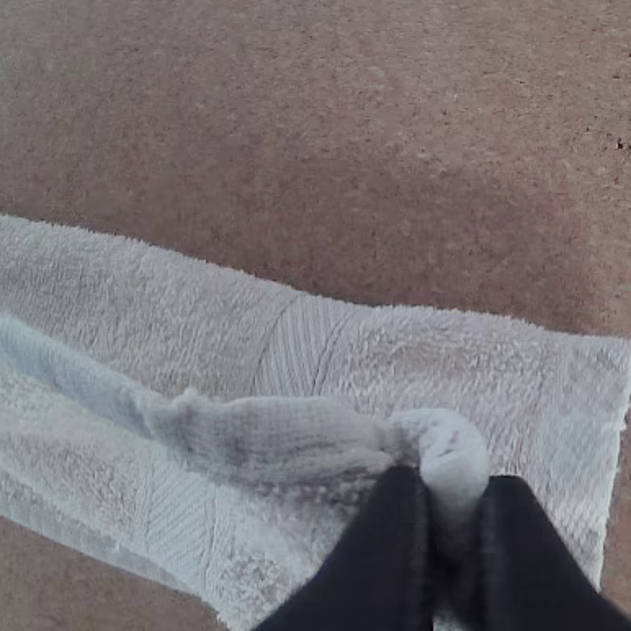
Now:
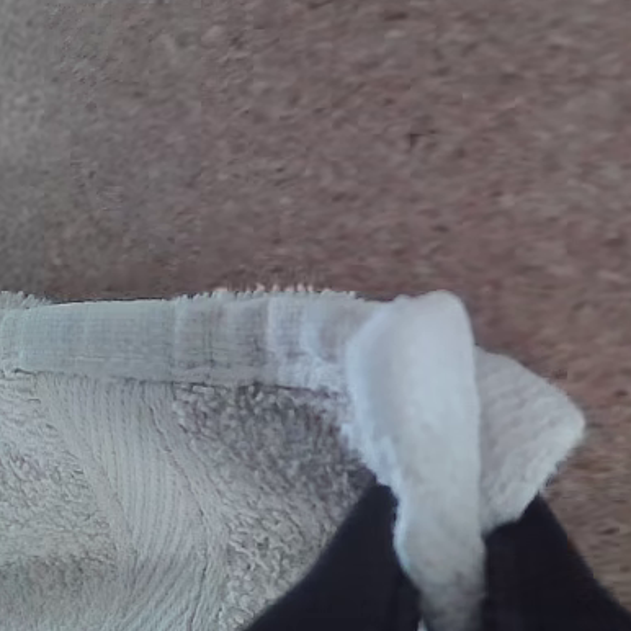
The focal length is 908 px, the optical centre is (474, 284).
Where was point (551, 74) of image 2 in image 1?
out of view
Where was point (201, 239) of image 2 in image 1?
[568, 271]
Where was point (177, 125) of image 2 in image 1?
[568, 207]
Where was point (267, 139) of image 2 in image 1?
[628, 231]
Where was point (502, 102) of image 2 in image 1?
out of view
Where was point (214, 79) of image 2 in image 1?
[601, 192]
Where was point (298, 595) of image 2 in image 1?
on the gripper
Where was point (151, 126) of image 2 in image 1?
[547, 203]
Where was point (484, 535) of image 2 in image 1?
on the gripper
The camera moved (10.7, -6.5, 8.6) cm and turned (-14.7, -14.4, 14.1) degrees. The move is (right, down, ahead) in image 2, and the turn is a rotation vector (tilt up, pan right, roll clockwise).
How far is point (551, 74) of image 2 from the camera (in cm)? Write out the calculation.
Match in image 1: out of view, so can't triangulate
Depth ≈ 9.4 cm
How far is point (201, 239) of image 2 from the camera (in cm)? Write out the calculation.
Match in image 1: (568, 271)
Lens distortion: too large to triangulate
Depth ≈ 11.9 cm
